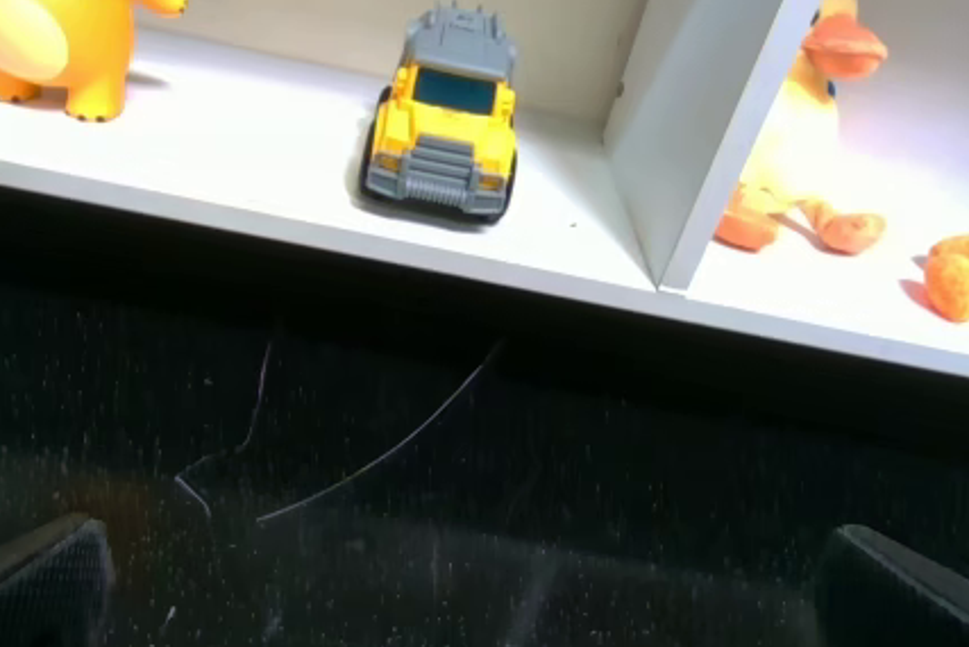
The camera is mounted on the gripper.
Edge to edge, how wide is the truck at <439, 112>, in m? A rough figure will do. 0.05m.
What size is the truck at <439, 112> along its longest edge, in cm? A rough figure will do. 8cm.
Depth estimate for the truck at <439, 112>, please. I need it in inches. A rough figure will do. 11in.
